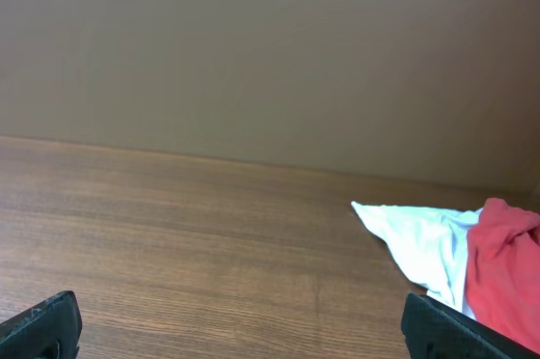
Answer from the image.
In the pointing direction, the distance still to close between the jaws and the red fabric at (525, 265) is 24 cm.
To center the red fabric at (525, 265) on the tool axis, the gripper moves 32 cm right and 17 cm down.
